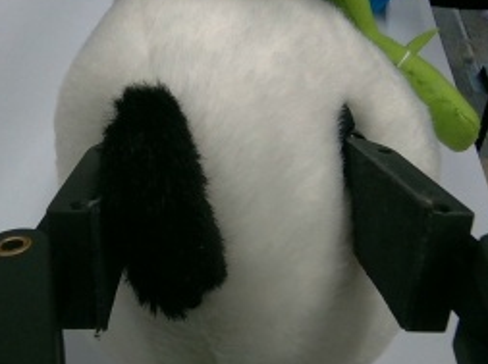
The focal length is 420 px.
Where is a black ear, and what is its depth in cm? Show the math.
Pixel: (162, 232)
Endpoints: (124, 92), (185, 313)
Size in the image = √((185 - 124)² + (313 - 92)²) = 229 px
Real size ≈ 4.5 cm
Depth = focal length · real size / size in the image = 420 · 4.5 / 229 = 8.3 cm
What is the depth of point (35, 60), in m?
0.304
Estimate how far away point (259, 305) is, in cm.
8.3
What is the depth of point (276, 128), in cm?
8.1
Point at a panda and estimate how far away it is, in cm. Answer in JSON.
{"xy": [224, 66], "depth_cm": 8.1}
